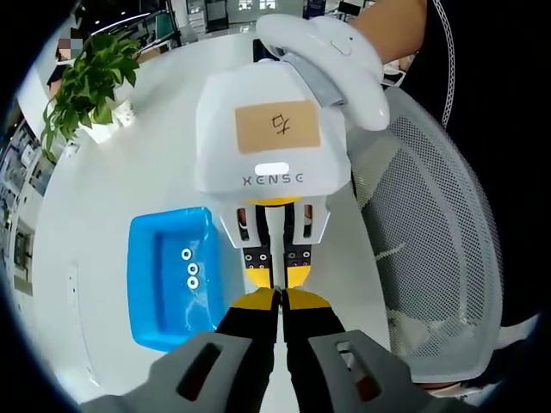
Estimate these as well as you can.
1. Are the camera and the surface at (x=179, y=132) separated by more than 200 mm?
yes
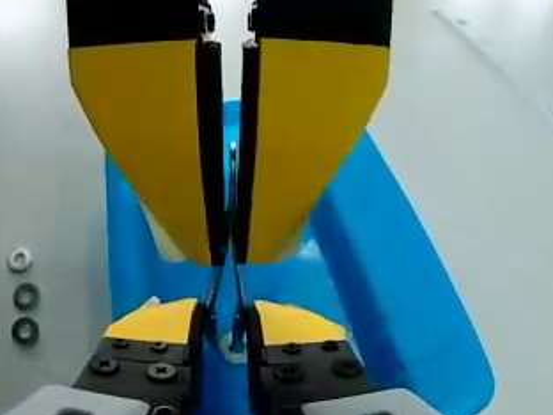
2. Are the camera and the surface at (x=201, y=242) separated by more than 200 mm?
no
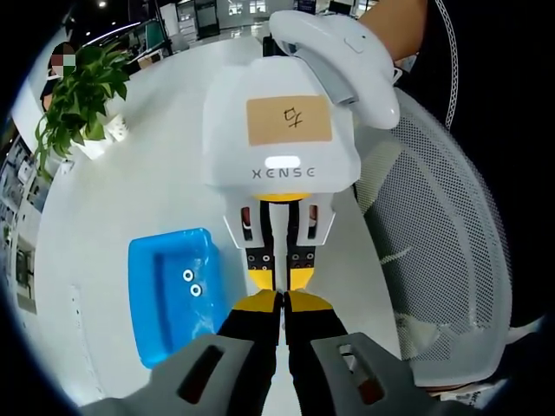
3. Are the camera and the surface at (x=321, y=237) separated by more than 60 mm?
yes
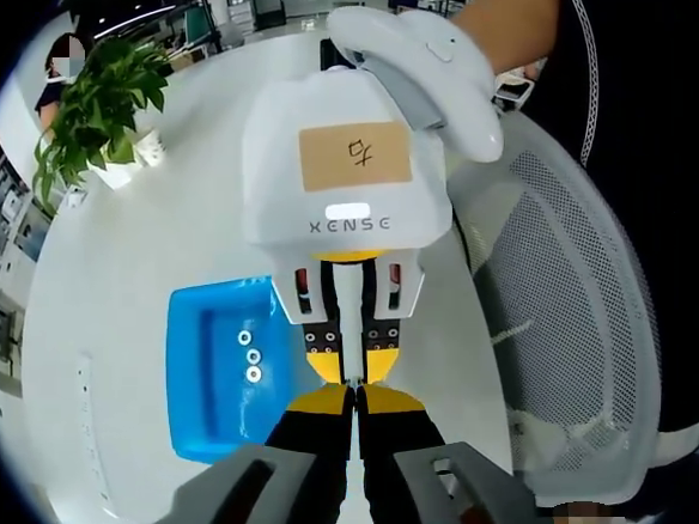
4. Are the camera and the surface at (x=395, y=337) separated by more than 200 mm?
no
